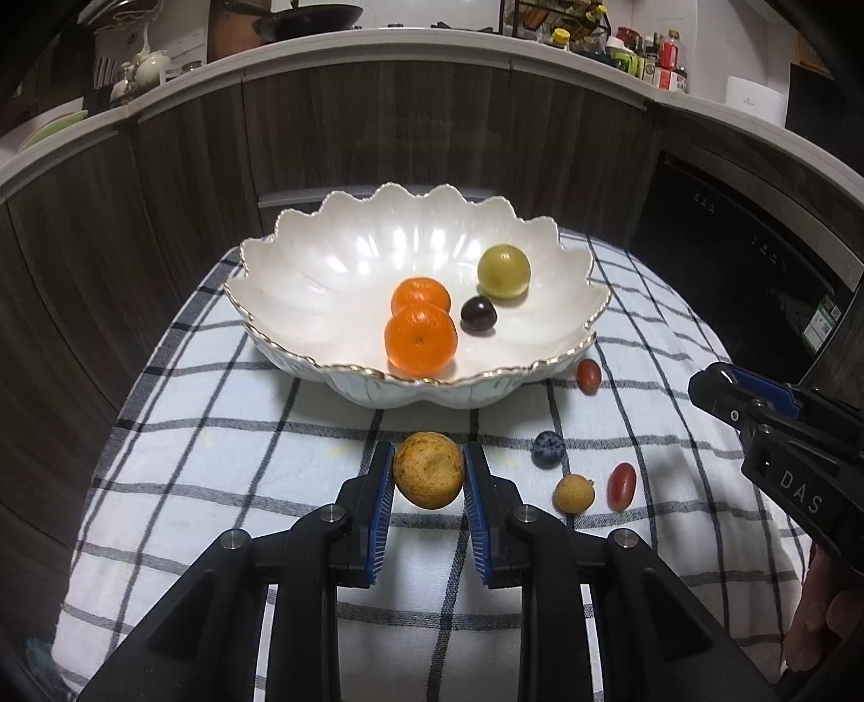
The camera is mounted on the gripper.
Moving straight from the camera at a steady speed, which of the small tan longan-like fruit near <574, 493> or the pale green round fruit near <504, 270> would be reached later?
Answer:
the pale green round fruit
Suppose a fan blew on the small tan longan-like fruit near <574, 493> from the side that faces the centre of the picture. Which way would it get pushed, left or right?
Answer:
right
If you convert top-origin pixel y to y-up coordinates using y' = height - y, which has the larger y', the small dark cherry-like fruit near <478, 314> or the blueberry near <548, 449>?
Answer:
the small dark cherry-like fruit
